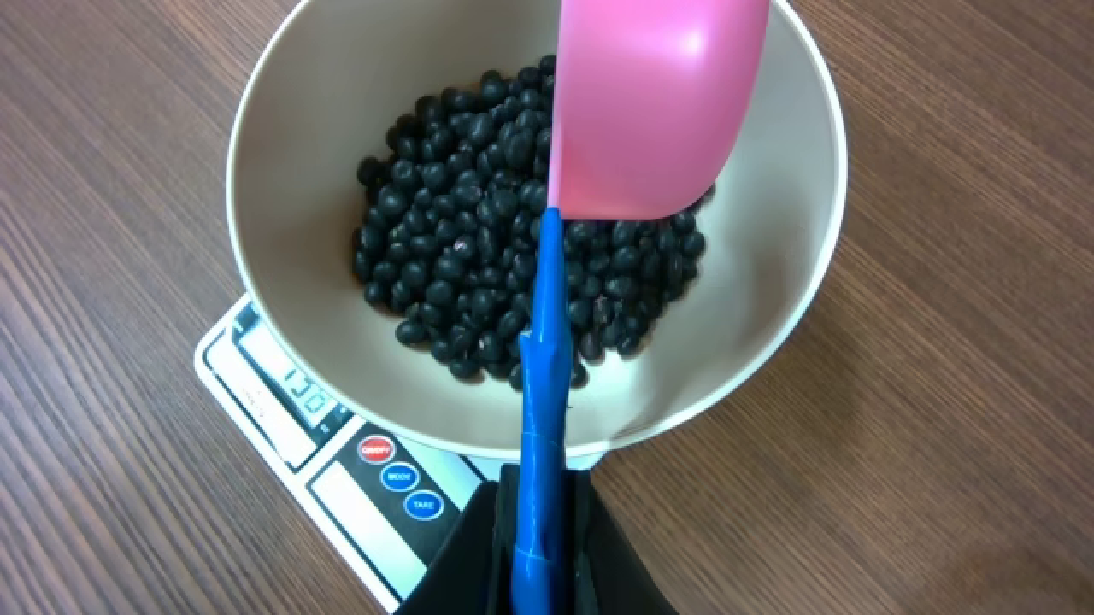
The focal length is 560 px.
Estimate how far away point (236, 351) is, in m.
0.231
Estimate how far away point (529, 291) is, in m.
0.191
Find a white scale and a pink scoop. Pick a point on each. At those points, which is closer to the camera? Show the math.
White scale: pixel (382, 487), depth ≈ 21.3 cm
Pink scoop: pixel (658, 57), depth ≈ 10.5 cm
Comparison: 10.5 < 21.3
Closer: pink scoop
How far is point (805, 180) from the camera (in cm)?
15.4
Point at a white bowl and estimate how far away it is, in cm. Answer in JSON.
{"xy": [363, 53], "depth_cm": 18.5}
